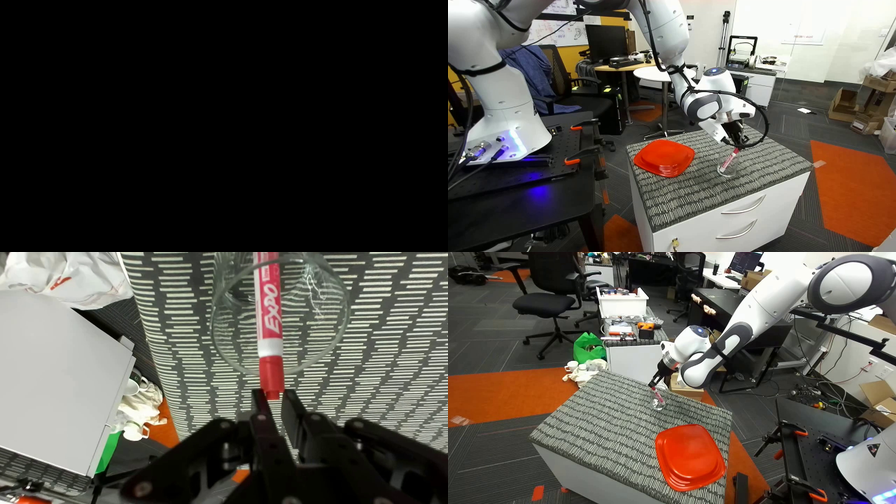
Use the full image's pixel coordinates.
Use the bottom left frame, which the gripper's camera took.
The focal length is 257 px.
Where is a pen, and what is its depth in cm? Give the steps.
Position in the image: (270, 314)
Edge pixels: (257, 332), (282, 331)
Size in pixels = √((282 - 257)² + (332 - 331)²) = 25 px
Actual size ≈ 1.7 cm
Distance from the camera = focal length · actual size / size in pixels = 257 · 1.7 / 25 = 17.5 cm
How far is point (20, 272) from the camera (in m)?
0.52
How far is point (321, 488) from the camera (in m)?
0.09
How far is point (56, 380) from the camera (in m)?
0.65
